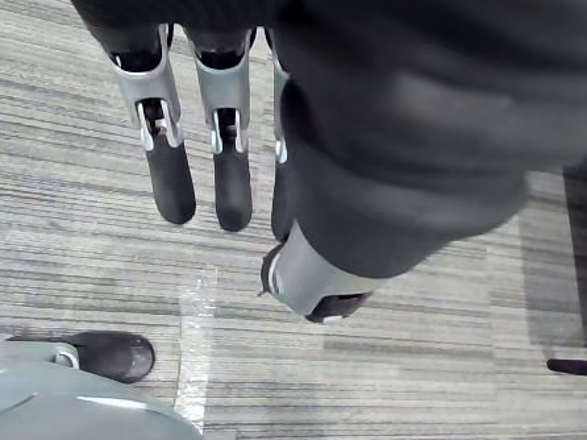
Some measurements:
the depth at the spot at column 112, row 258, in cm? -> 56.1 cm
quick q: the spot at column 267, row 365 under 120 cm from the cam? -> yes
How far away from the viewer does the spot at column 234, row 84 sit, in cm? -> 13.4 cm
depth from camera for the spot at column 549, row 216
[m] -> 0.905 m
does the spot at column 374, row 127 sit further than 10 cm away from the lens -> no
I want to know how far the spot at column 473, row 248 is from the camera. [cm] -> 80.6 cm
